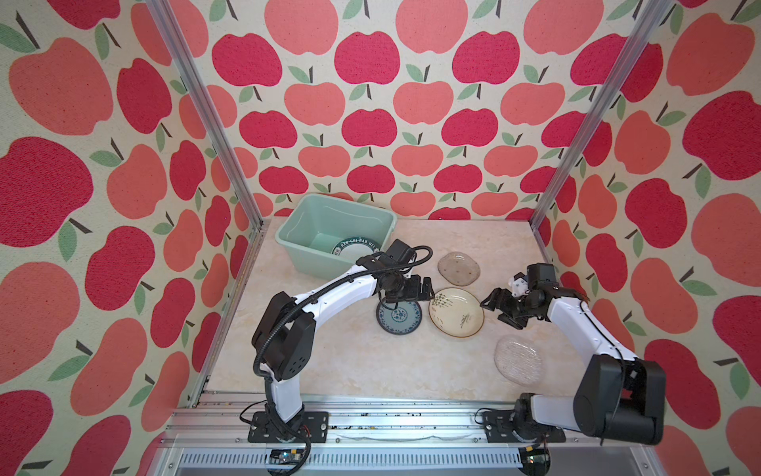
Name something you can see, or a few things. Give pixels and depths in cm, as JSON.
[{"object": "clear glass textured plate", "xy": [520, 360], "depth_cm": 86.9}]
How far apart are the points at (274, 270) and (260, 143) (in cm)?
44.9
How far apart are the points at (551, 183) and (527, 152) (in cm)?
17.1
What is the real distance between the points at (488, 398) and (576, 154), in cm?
84.8
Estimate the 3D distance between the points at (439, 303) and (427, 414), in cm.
33.5
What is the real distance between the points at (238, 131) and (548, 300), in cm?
103.1
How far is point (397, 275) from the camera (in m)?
0.73
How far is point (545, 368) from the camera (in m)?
0.86
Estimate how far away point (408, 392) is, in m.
0.81
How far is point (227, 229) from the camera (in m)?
1.05
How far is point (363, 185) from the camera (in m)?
1.14
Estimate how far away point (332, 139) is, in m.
1.00
